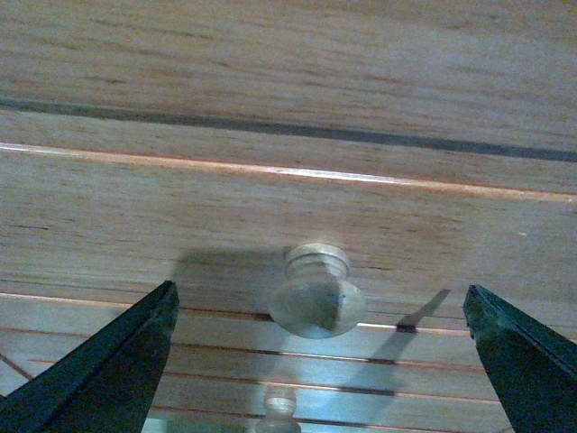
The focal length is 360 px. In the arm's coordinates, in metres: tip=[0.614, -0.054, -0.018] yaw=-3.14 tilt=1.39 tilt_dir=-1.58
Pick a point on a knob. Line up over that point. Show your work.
Knob: pixel (317, 299)
Spot straight below the gripper: (319, 297)
Offset right in the image ≈ -0.003 m
Offset up in the image ≈ -0.009 m
Image right, in the arm's axes = (cos(yaw), sin(yaw)) = (cos(-3.14), sin(-3.14)) = (-1.000, -0.002)
Image up, in the arm's axes = (-sin(yaw), cos(yaw)) = (0.002, -1.000)
Move = offset right * image right + offset up * image up = -0.003 * (-1.000, -0.002) + (-0.009) * (0.002, -1.000) = (0.003, 0.009) m
Goal = tip + move = (0.614, -0.054) + (0.003, 0.009) = (0.617, -0.045) m
Length of the move = sqrt(0.003^2 + 0.009^2) = 0.009 m
Lined up to begin with (within 0.02 m)? 0.009 < 0.02, so yes
